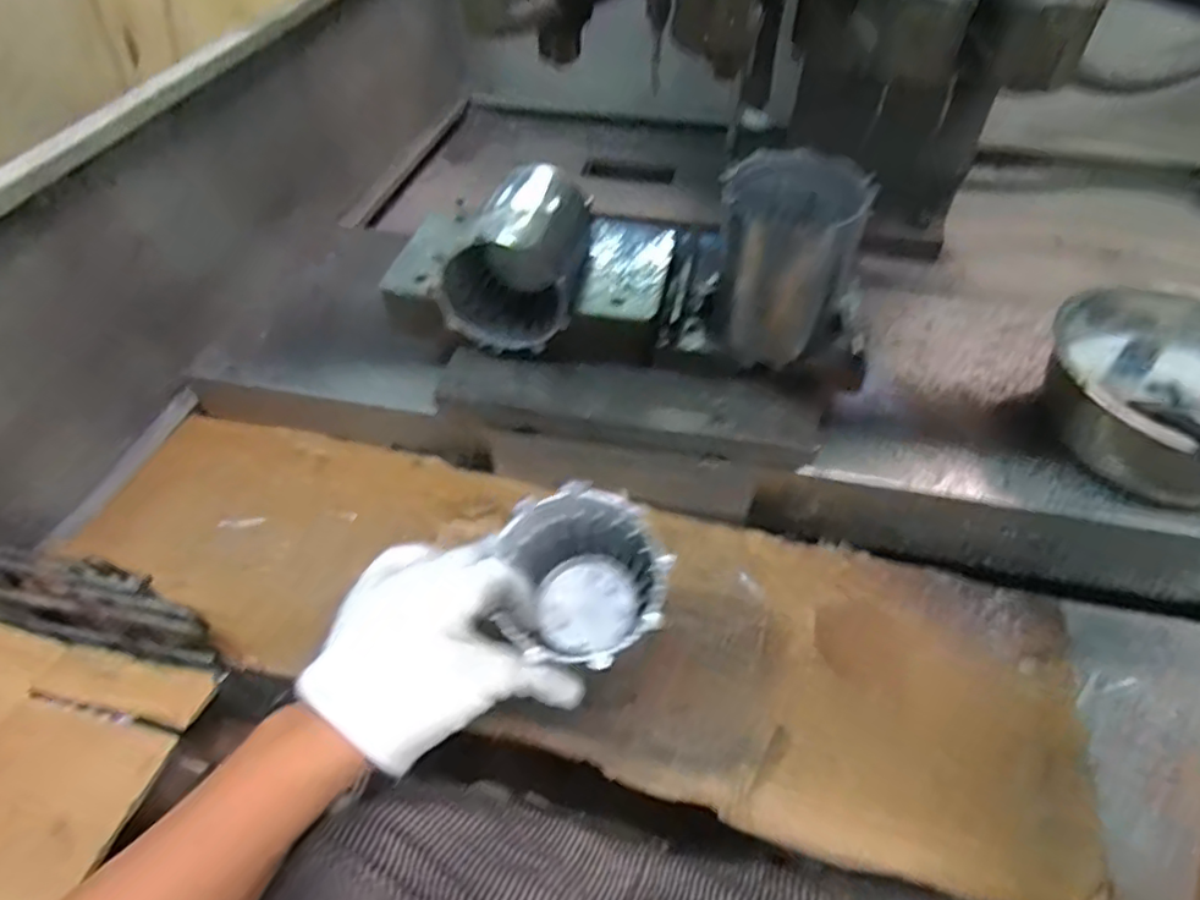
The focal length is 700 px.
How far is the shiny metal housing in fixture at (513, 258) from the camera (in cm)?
54.7
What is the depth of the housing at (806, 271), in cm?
50.3
